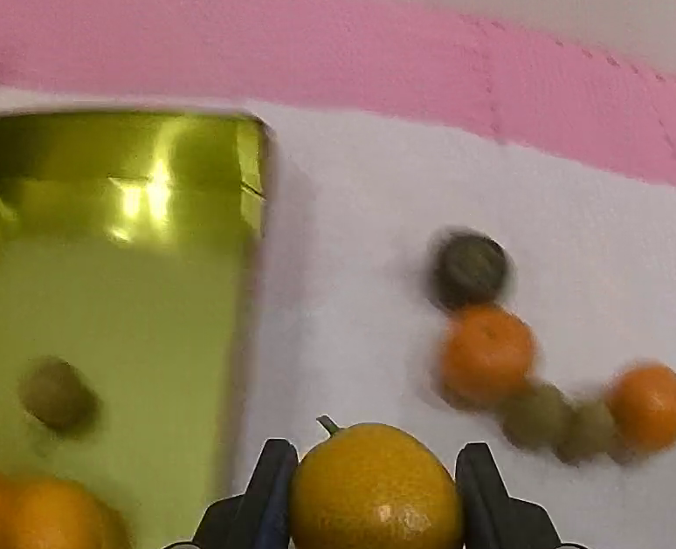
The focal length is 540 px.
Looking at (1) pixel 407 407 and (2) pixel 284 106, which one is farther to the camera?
(2) pixel 284 106

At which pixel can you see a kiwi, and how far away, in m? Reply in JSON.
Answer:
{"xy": [58, 394], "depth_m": 0.171}

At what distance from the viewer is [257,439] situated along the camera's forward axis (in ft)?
0.63

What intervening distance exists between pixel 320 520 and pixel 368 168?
0.685 feet

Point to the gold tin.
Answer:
(233, 268)

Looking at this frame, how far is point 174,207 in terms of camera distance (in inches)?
9.72

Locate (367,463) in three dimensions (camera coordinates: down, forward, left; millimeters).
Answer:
(36, 99, -5)

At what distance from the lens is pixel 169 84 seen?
0.30m

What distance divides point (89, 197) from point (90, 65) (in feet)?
0.42

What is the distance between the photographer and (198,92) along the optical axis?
0.30m

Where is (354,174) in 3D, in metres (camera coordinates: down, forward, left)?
(-0.051, 0.273, -0.008)

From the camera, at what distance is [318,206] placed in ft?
0.85

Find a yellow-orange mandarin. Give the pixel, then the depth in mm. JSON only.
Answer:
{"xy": [377, 517], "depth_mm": 92}

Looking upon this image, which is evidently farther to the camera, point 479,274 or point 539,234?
point 539,234

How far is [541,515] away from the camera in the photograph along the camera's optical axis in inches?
3.27

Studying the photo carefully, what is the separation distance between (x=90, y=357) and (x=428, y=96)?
0.791ft

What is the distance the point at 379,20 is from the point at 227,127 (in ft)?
0.65

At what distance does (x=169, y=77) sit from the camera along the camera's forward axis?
306 mm

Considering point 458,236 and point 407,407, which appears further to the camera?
point 458,236

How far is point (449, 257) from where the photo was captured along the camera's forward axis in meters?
0.22
